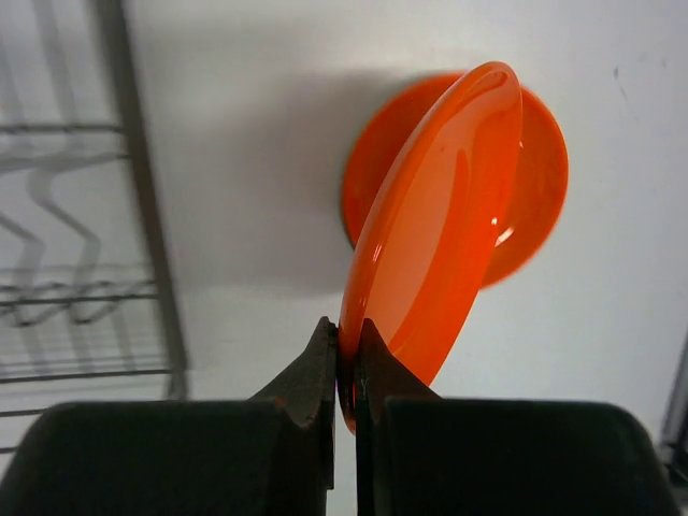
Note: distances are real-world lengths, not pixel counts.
1. Measure how far pixel [571, 249] and pixel [287, 133] are from each other.
approximately 9.4 in
2. Find which of pixel [241, 377] and pixel [287, 133] lies farther from the camera.
pixel [241, 377]
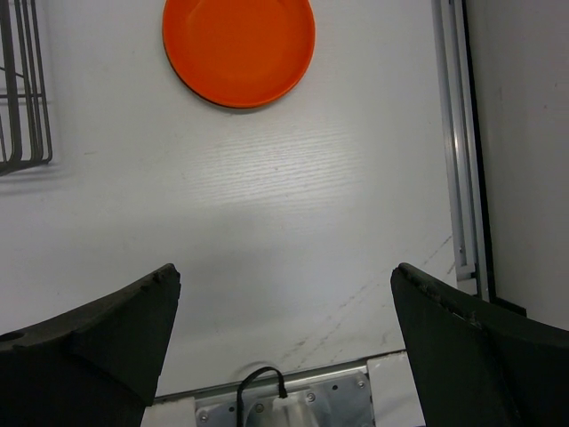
3. Measure how far pixel [308, 296] and pixel [500, 381] are from each other.
approximately 13.2 in
4. Find which of pixel [500, 381] and pixel [396, 149] lies farther from the camera.
pixel [396, 149]
